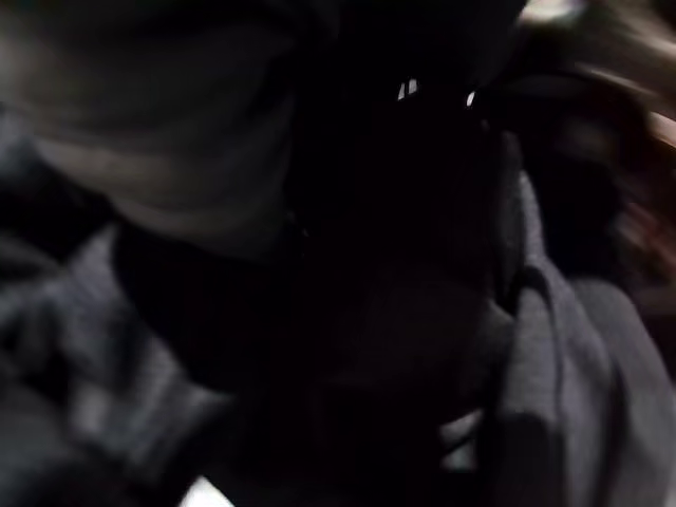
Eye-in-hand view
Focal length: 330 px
The camera depth at the point at (x=34, y=96) is 6 cm.
The point at (x=54, y=445) appears at a camera distance of 6 cm.
The point at (x=564, y=432) has a depth from the camera of 6 cm.
The distance from the camera to the point at (x=22, y=484) is 6 cm.
